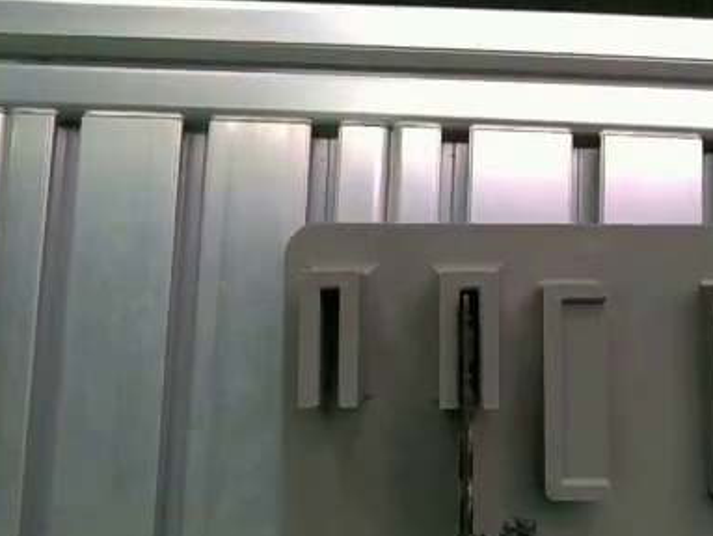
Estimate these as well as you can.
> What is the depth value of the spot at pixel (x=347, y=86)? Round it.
I'd say 22 cm.
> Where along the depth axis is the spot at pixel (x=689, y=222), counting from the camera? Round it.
Looks like 21 cm.
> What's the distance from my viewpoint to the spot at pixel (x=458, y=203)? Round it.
Approximately 22 cm.
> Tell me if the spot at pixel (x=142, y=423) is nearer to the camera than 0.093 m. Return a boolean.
False
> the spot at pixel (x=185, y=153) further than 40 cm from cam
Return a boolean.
False
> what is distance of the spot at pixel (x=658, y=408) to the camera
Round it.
Maybe 20 cm.
